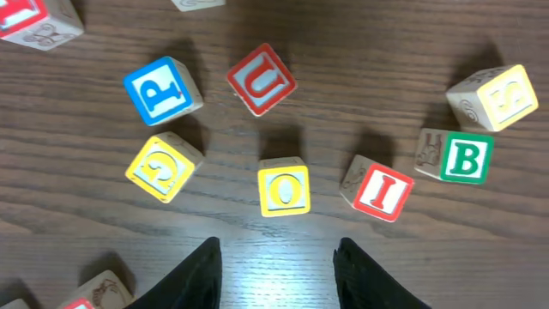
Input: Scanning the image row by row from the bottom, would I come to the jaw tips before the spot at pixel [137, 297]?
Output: no
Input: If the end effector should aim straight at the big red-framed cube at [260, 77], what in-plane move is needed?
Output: left: 0.8cm; up: 4.2cm
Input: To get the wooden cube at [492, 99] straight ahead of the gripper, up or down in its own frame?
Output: up
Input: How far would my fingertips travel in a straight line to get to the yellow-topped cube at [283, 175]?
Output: about 7.2cm
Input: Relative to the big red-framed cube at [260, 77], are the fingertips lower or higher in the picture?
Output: lower
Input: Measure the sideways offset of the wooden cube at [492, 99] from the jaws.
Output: right: 12.7cm
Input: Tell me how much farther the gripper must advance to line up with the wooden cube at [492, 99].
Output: about 8.9cm
